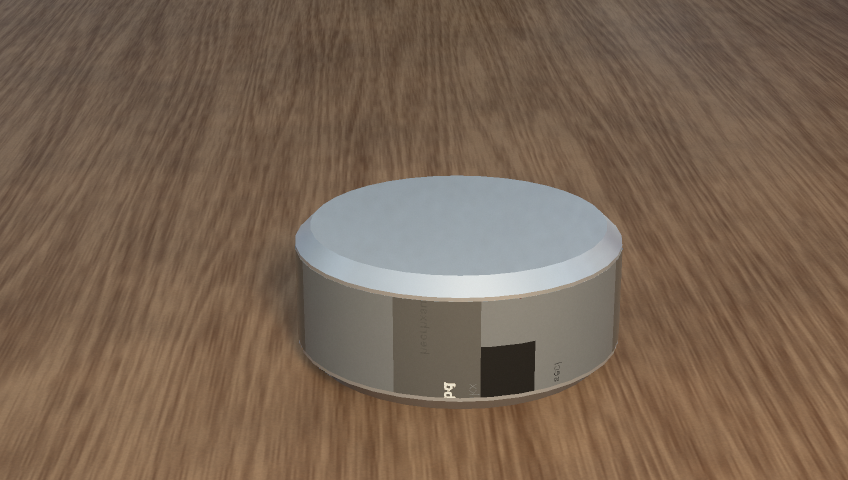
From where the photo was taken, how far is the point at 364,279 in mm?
359

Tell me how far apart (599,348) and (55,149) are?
0.276 metres

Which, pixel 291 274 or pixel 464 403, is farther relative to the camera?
pixel 291 274

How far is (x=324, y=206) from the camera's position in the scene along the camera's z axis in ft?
1.317

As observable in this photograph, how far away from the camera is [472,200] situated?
0.406 metres

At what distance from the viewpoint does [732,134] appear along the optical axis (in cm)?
58.8

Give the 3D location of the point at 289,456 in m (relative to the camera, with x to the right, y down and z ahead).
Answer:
(-0.031, 0.050, 0.344)

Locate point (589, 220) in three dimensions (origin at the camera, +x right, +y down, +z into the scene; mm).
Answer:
(43, -5, 390)

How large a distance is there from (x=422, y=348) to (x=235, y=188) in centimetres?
18.8

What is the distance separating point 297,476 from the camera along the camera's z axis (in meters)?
0.336

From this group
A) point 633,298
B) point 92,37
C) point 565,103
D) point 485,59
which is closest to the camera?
point 633,298

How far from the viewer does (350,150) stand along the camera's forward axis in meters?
0.570

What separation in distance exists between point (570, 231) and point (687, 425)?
0.058 metres

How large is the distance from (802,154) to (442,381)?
0.834 feet

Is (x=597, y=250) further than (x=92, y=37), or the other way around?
(x=92, y=37)

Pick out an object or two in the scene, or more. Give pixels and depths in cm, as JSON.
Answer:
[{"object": "can", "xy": [458, 290], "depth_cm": 35.3}]

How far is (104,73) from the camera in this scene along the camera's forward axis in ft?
2.245

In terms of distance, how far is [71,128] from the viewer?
1.967 ft
